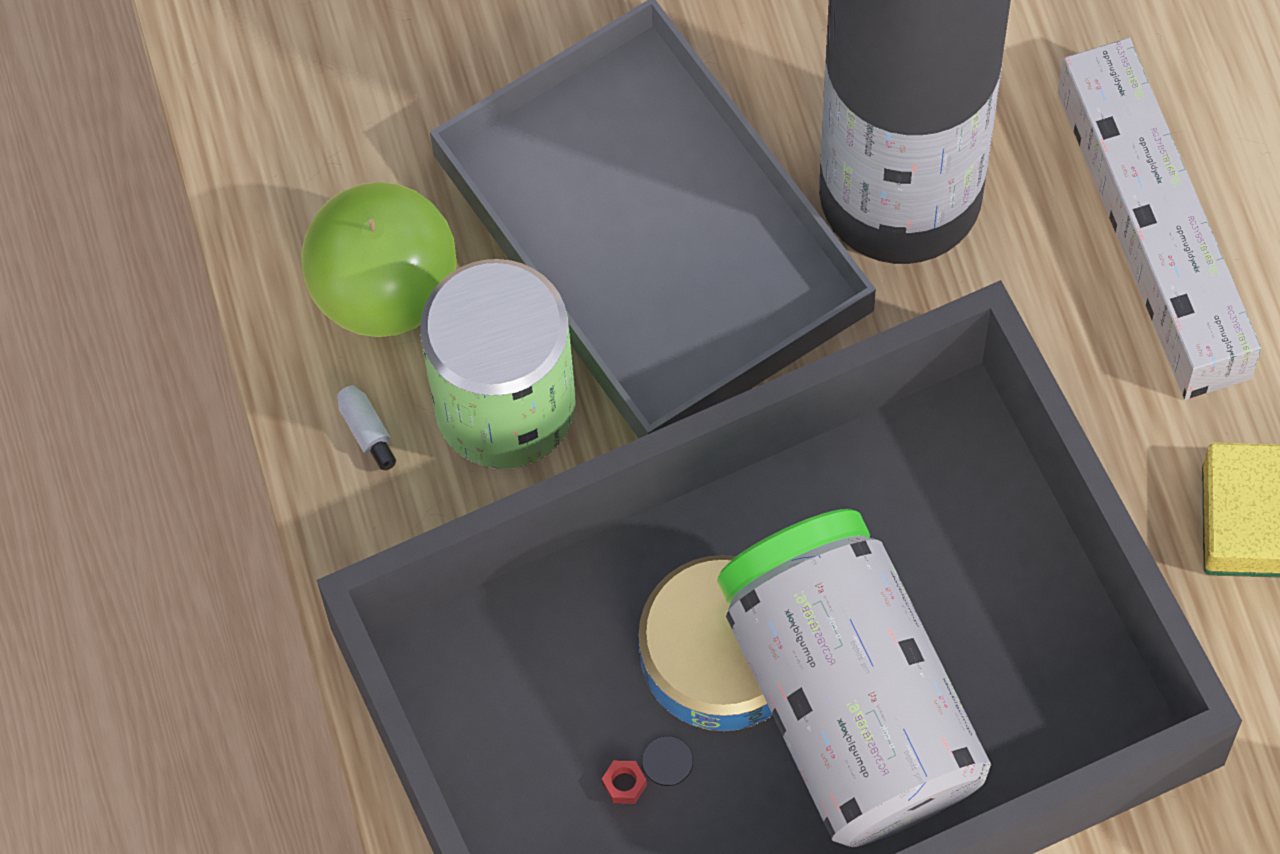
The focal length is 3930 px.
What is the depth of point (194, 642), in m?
2.73
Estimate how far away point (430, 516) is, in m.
2.04
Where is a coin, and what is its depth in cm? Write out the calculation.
Position in the image: (667, 761)
Edges: (642, 761), (692, 761)
Span in pixels = 692 - 642 = 50 px
True span ≈ 2.5 cm
Depth = focal length · true span / span in pixels = 3930 · 2.5 / 50 = 196.5 cm
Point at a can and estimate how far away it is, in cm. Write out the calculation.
Position in the image: (499, 363)
Edges: (427, 371), (571, 357)
Span in pixels = √((571 - 427)² + (371 - 357)²) = 145 px
True span ≈ 7.3 cm
Depth = focal length · true span / span in pixels = 3930 · 7.3 / 145 = 197.9 cm
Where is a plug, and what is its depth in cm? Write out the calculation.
Position in the image: (366, 426)
Edges: (344, 388), (390, 468)
Span in pixels = √((390 - 344)² + (468 - 388)²) = 92 px
True span ≈ 5.0 cm
Depth = focal length · true span / span in pixels = 3930 · 5.0 / 92 = 213.6 cm
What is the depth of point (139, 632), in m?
2.73
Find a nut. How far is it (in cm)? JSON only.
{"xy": [620, 769], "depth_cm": 198.1}
